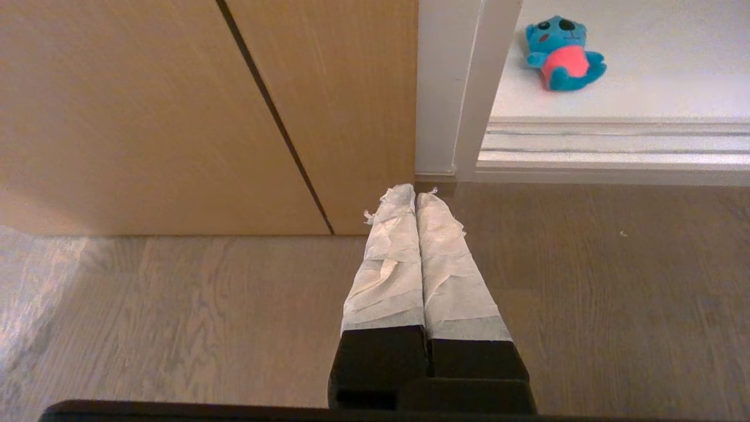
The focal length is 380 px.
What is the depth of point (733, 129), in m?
0.702
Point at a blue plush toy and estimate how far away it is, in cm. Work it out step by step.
Location: (571, 66)
Endpoints: (537, 67), (585, 38)
Span in the image = √((585 − 537)² + (67 − 38)²) = 56 px
Physical span ≈ 10.5 cm
Distance from the camera = focal length × physical span ÷ span in the image = 380 × 10.5 ÷ 56 = 71.2 cm
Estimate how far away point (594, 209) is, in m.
0.733
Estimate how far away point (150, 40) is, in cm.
32.5
